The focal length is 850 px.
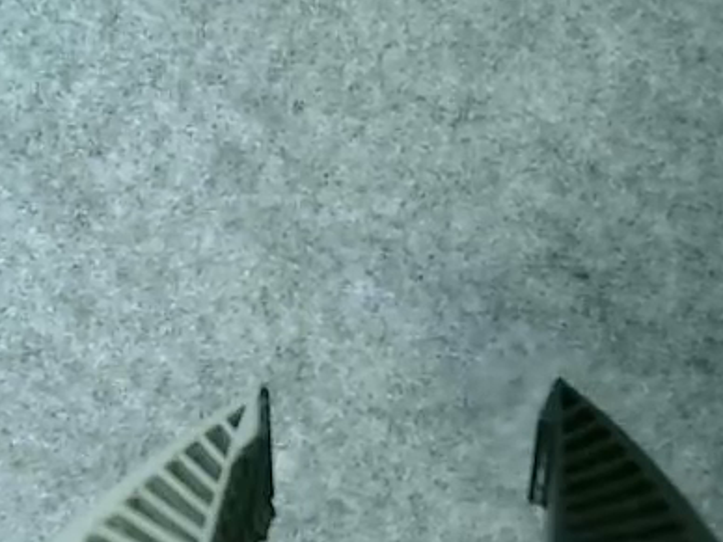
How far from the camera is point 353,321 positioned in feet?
0.60

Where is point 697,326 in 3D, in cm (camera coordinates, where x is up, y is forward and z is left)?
(-1.2, 18.0, -7.1)

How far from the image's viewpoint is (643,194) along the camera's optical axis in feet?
0.59

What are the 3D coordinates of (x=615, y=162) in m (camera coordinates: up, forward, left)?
(0.023, 0.182, -0.054)

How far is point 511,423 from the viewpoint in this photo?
18.1 centimetres

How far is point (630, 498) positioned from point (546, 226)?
0.292 feet

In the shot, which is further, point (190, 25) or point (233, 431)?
point (190, 25)

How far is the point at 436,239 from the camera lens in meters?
0.18

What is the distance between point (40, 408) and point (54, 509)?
0.02 metres

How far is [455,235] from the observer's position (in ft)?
0.60

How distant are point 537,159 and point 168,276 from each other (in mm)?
84

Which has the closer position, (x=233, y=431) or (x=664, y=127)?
(x=233, y=431)

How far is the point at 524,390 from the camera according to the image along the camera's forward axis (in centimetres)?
18.1

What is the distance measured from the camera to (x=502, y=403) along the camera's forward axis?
18.1cm

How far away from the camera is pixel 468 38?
7.29 inches

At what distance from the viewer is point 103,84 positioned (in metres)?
0.19

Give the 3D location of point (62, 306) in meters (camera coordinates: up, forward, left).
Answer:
(-0.008, 0.189, 0.067)

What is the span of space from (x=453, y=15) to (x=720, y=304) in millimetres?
83

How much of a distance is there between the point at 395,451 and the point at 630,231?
69mm

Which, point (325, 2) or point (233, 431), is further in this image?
point (325, 2)

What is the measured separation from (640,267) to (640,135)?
2.8 cm
